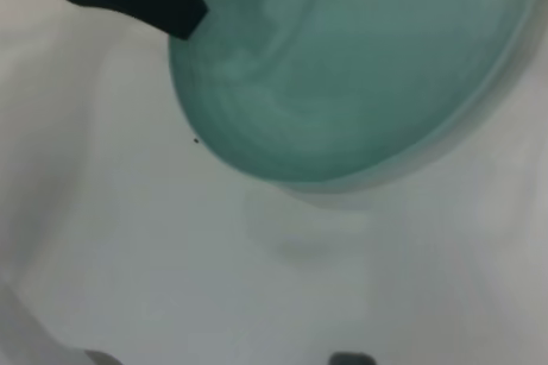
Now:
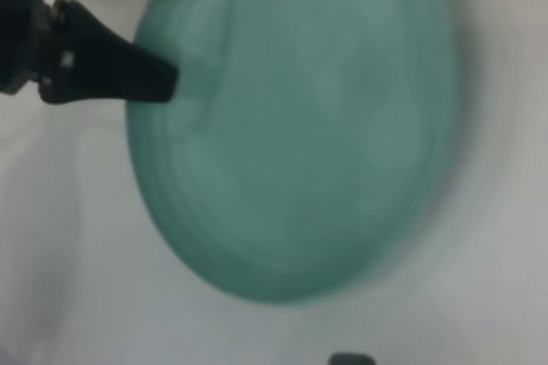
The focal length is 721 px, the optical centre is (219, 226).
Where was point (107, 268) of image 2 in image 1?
[115, 178]
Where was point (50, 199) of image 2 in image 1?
[59, 92]
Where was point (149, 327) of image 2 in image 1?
[152, 249]
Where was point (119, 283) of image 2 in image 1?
[126, 197]
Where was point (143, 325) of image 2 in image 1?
[146, 246]
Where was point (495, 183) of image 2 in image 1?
out of view
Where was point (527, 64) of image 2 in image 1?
out of view
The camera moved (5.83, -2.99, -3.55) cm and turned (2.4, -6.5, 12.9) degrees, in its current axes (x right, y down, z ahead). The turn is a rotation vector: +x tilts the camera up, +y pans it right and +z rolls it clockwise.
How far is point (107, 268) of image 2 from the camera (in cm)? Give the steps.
In image 1: (115, 178)
Lens distortion: small
Without the rotation = (115, 178) rotated by (-2.4, 6.5, -12.9) degrees = (192, 223)
Parallax in x = 192 - 107 = 85 px
Pixels from centre = 192 - 219 = -27 px
Depth = (focal length × move right - pixels from centre × move ahead) / parallax = (721 × 5.83 - (-27) × (-3.55)) / 85 = (4203.43 - 95.85) / 85 = 4107.58 / 85 = 48.3 cm
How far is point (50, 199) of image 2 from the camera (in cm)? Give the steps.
In image 1: (59, 92)
Lens distortion: small
Without the rotation = (59, 92) rotated by (-2.4, 6.5, -12.9) degrees = (121, 154)
Parallax in x = 121 - 50 = 71 px
Pixels from centre = 121 - 219 = -98 px
Depth = (focal length × move right - pixels from centre × move ahead) / parallax = (721 × 5.83 - (-98) × (-3.55)) / 71 = (4203.43 - 347.9) / 71 = 3855.53 / 71 = 54.3 cm
